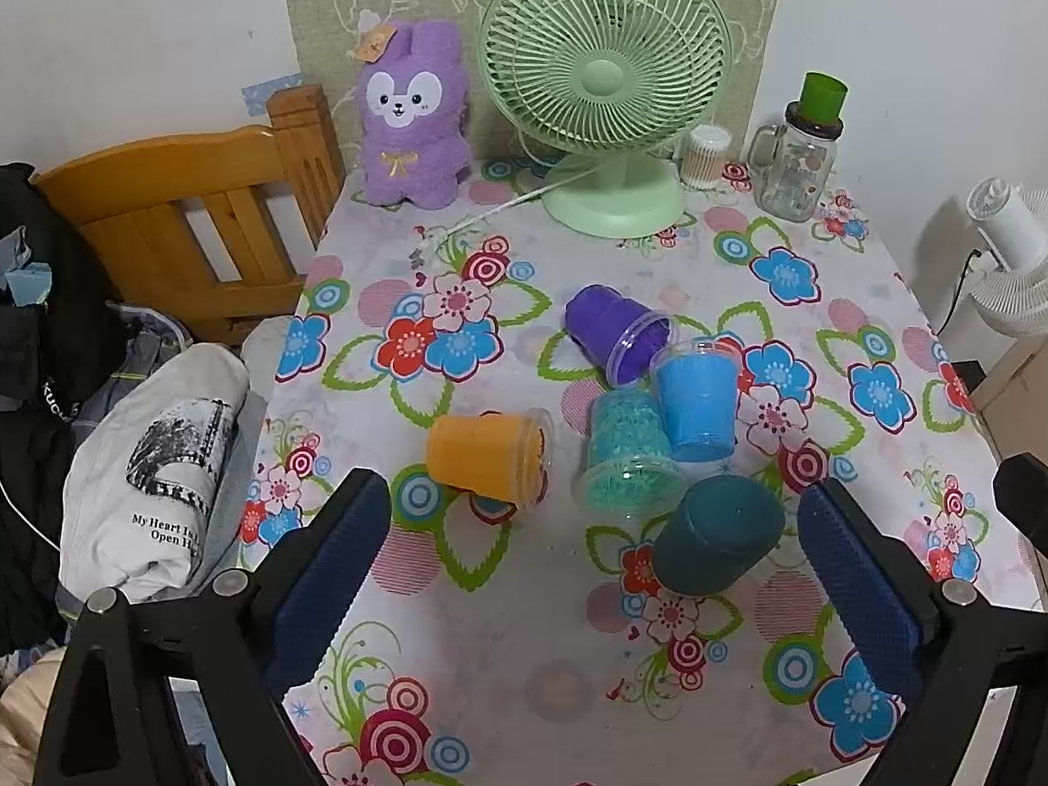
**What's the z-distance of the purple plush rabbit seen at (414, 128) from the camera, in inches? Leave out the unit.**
21

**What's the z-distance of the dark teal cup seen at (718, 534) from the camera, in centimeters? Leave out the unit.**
27

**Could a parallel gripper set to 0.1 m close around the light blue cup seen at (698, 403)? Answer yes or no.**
Yes.

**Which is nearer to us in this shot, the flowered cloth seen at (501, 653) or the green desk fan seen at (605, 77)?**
flowered cloth

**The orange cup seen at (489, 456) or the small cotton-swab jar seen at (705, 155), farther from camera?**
small cotton-swab jar

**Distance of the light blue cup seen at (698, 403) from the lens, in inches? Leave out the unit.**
15

